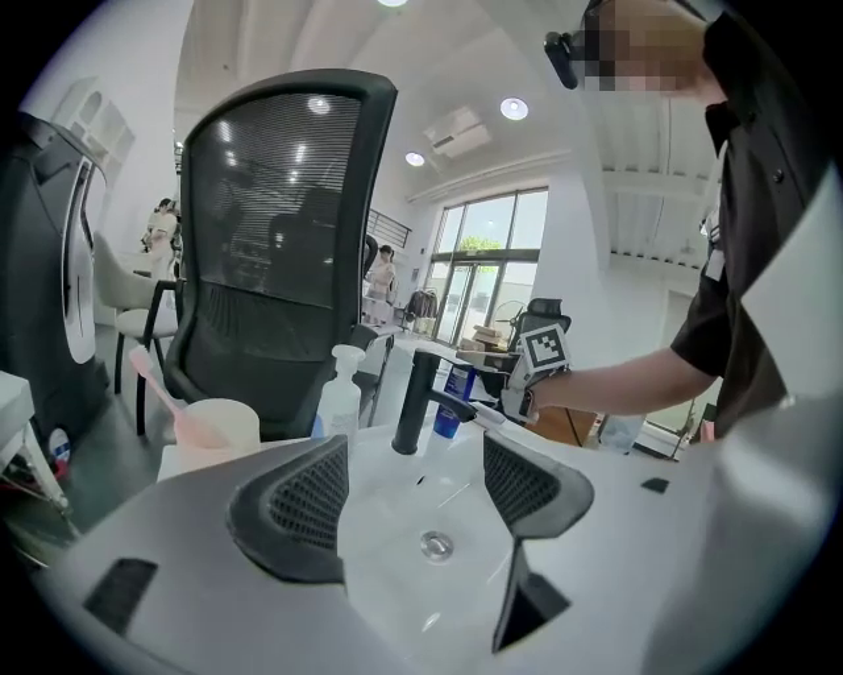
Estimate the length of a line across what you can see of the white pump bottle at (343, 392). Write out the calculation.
True size: about 4.5 cm
Endpoints: (322, 391), (360, 394)
Size in the image = sqrt((360 - 322)^2 + (394 - 391)^2) = 38 px
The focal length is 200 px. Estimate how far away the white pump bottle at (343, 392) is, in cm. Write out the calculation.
Depth = focal length * true size / size in the image = 200 * 4.5 / 38 = 23.7 cm
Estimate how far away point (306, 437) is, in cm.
26.7
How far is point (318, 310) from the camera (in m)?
0.29
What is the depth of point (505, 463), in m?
0.07
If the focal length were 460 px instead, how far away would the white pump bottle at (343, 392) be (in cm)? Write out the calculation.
Depth = focal length * true size / size in the image = 460 * 4.5 / 38 = 54.5 cm
